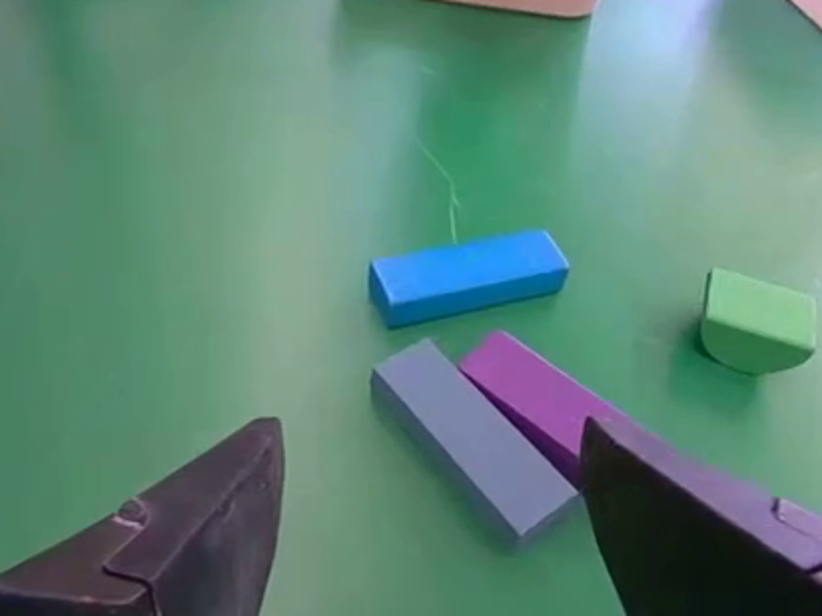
Q1. Estimate the green half-round block seen at x=759, y=317's real width, not how big it looks in the image. Answer in centimetres. Answer in a sentence.
A1. Edge to edge, the green half-round block seen at x=759, y=317 spans 3.9 centimetres.

Q2. The blue bar seen at x=471, y=276, length end to end (centimetres)? Answer in a sentence.
A2. Along its longest axis, the blue bar seen at x=471, y=276 measures 7.9 centimetres.

Q3. For a two-finger grasp, how wide is the blue bar seen at x=471, y=276 (centimetres)? Answer in a sentence.
A3. The real width of the blue bar seen at x=471, y=276 is roughly 2.8 centimetres.

Q4. How far is the green half-round block seen at x=759, y=317 located from the blue bar seen at x=471, y=276 (centimetres)? Answer in a sentence.
A4. As the crow flies, the green half-round block seen at x=759, y=317 to the blue bar seen at x=471, y=276 is 10.5 centimetres.

Q5. What depth does the camera see the purple bar seen at x=545, y=399 at (centimetres)? Answer in a sentence.
A5. In camera coordinates, the purple bar seen at x=545, y=399 has a depth of 21.2 centimetres.

Q6. The green half-round block seen at x=759, y=317 vs the grey-blue bar seen at x=473, y=439, which is nearer the lens? Answer in a sentence.
A6. Out of the green half-round block seen at x=759, y=317 and the grey-blue bar seen at x=473, y=439, closest to the camera is the grey-blue bar.

